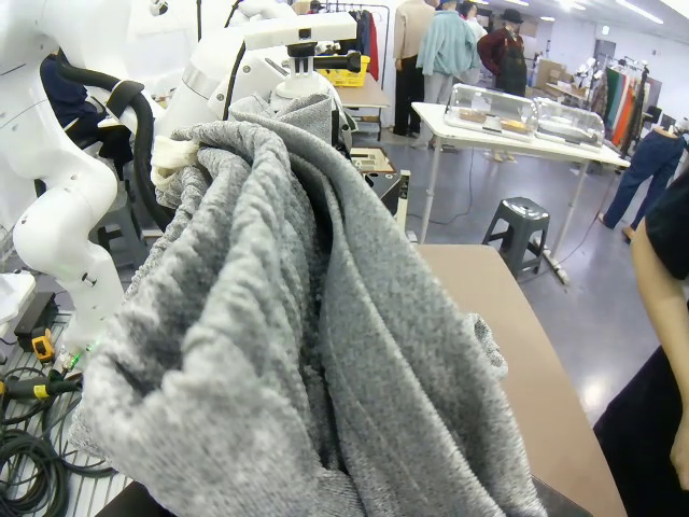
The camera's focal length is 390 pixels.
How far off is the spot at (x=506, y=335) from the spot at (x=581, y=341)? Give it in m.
1.54 m

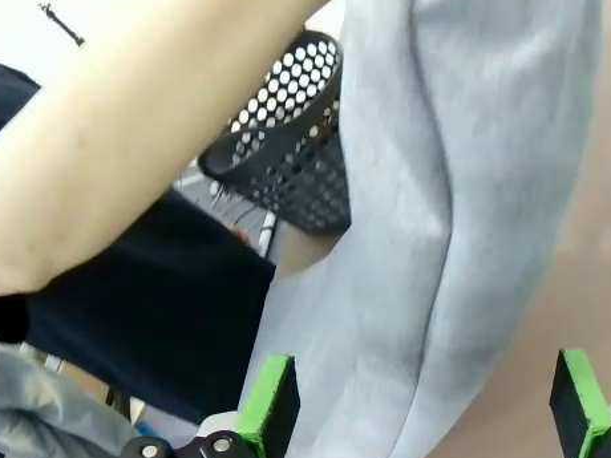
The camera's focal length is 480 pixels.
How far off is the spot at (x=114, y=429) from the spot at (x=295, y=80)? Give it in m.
1.76 m

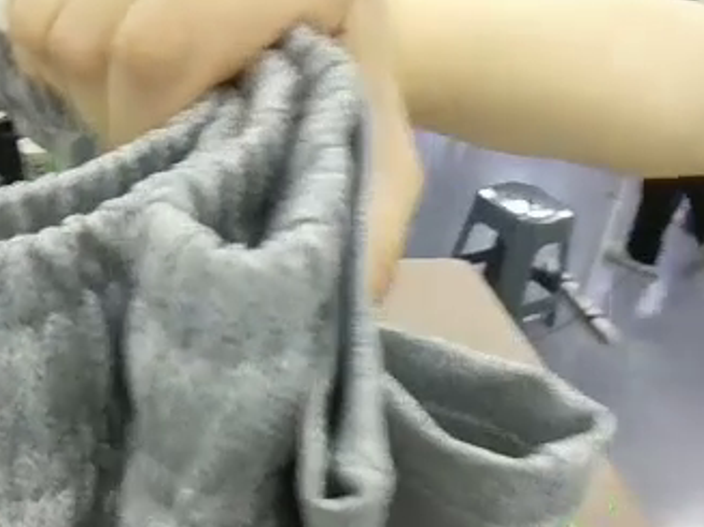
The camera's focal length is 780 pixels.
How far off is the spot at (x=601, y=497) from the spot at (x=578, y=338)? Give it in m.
1.93 m

